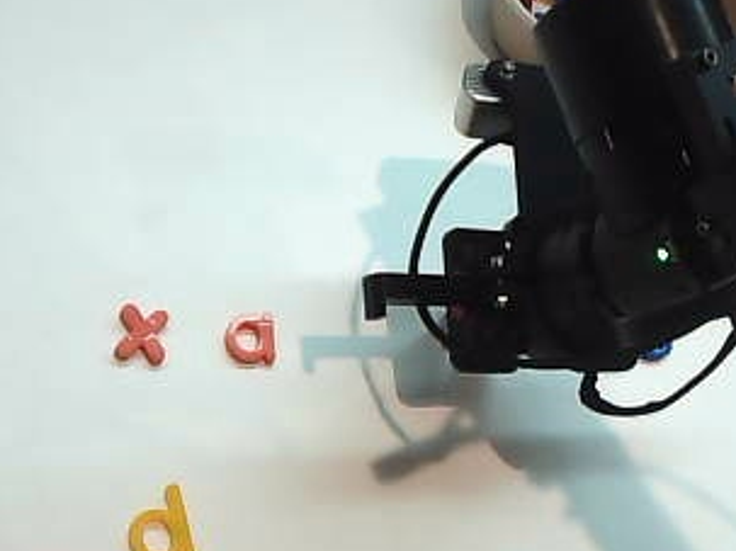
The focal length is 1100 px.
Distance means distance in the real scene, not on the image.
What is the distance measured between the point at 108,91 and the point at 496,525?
268 mm

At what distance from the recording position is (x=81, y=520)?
1.458ft

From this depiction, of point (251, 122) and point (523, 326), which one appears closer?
point (523, 326)

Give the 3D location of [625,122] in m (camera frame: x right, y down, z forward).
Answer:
(0.077, -0.046, 0.331)

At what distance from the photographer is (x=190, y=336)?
49.4 centimetres

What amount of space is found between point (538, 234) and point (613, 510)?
0.17m

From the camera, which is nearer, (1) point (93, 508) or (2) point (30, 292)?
(1) point (93, 508)

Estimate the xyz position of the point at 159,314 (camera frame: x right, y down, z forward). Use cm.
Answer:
(-8.9, 1.7, 49.2)

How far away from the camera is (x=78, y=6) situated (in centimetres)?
55.4

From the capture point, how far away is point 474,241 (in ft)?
1.48

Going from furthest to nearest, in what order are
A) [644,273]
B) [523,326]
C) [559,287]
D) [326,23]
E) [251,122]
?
[326,23]
[251,122]
[523,326]
[559,287]
[644,273]

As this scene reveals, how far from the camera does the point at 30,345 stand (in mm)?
471

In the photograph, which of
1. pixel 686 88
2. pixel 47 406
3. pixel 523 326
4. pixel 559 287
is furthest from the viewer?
pixel 47 406

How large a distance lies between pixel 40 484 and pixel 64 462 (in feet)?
0.04

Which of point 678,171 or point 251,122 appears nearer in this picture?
point 678,171

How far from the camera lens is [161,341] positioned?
1.604 ft

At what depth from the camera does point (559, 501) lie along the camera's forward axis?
1.675 ft

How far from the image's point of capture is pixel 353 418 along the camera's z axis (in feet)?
1.64

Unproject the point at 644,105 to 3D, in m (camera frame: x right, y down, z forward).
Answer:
(0.082, -0.051, 0.327)

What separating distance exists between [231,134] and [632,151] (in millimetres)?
262

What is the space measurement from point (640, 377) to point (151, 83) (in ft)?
0.91

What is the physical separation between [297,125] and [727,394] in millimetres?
264

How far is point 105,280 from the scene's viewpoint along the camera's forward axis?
1.622 ft
